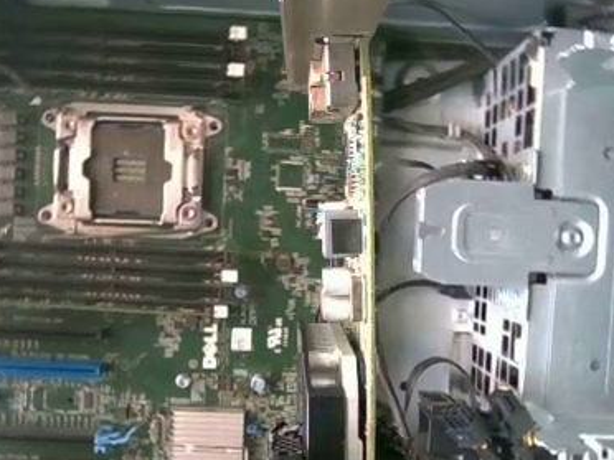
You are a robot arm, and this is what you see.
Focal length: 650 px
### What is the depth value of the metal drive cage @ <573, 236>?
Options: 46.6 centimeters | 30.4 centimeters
30.4 centimeters

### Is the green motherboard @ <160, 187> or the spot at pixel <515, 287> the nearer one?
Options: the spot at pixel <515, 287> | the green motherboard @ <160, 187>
the spot at pixel <515, 287>

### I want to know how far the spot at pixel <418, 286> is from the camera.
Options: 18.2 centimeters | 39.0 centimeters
39.0 centimeters

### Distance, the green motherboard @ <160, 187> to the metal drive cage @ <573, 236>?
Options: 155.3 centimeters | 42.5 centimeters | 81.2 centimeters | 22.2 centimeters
22.2 centimeters

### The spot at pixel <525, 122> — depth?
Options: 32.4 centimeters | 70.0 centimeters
32.4 centimeters

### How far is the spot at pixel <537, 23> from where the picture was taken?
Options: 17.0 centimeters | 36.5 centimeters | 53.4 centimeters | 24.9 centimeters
36.5 centimeters

